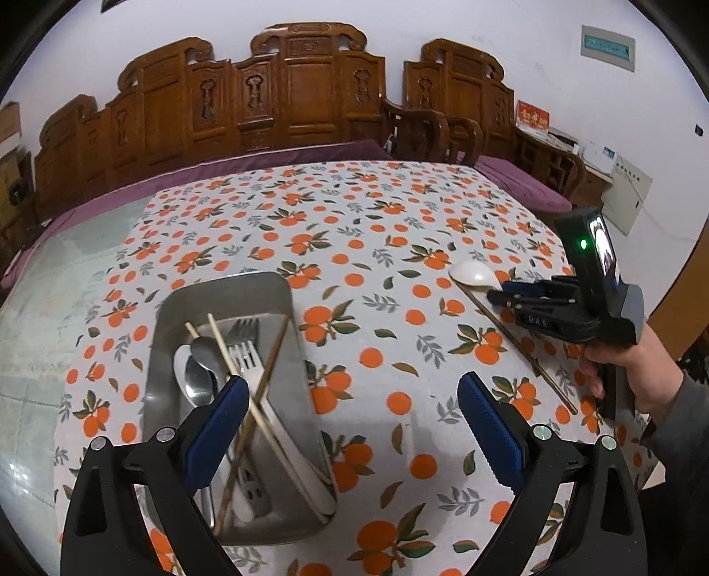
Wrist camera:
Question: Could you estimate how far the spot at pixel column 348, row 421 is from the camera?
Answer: 20 cm

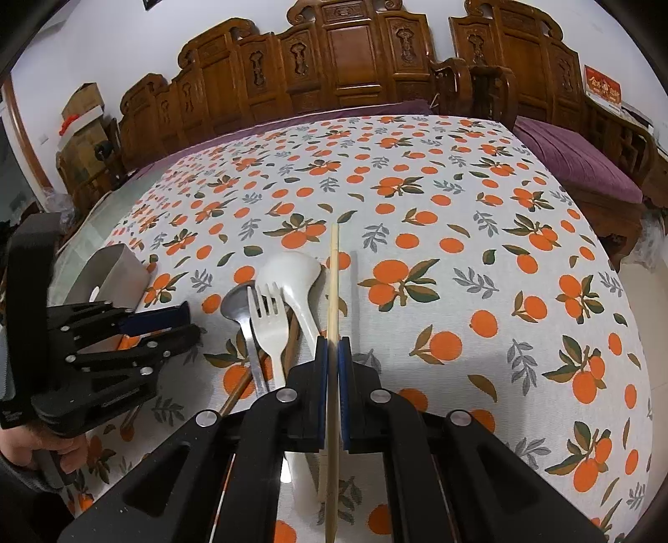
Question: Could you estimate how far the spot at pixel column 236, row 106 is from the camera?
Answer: 104 cm

